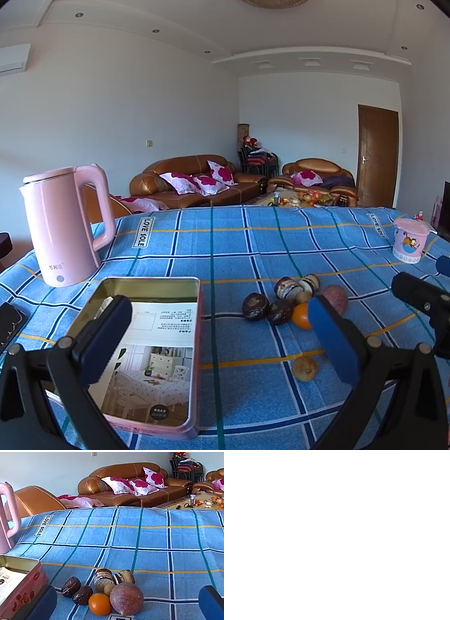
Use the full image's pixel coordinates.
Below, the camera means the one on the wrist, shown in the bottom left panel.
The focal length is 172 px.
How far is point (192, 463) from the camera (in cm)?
350.7
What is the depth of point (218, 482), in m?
2.936
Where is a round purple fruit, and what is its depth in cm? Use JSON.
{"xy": [126, 599], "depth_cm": 22.4}
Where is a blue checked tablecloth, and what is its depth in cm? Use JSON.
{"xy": [181, 540], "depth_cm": 41.7}
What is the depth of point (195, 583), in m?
0.289
